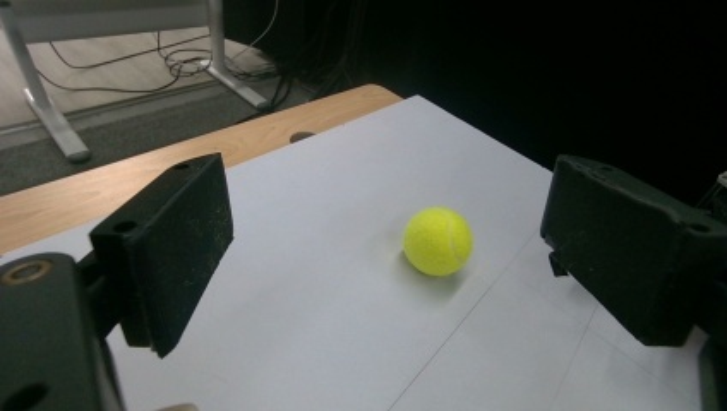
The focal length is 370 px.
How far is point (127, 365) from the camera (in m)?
0.252
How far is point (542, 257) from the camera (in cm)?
42.9
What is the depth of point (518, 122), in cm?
113.0
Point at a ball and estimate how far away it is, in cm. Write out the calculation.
Pixel: (438, 240)
Edges: (438, 206), (438, 276)
Span in the image = 276 - 206 = 70 px
True span ~ 6.6 cm
Distance from the camera = focal length * true span / span in the image = 370 * 6.6 / 70 = 34.9 cm
